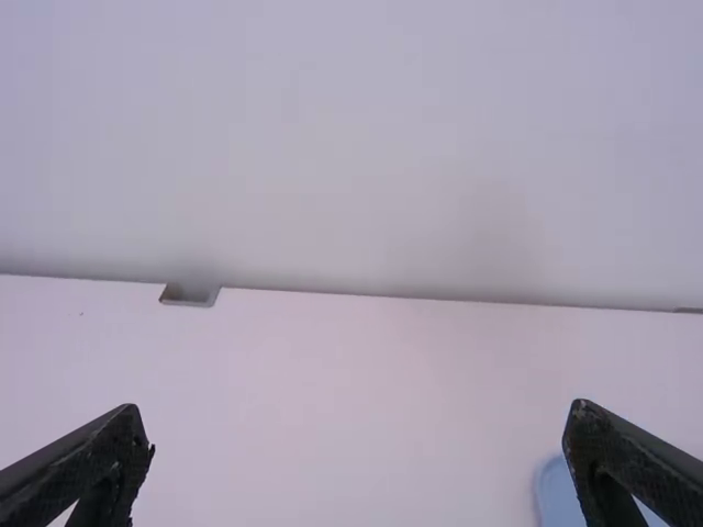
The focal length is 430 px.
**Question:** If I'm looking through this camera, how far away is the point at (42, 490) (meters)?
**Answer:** 0.07

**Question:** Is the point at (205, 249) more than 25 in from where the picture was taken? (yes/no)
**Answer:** no

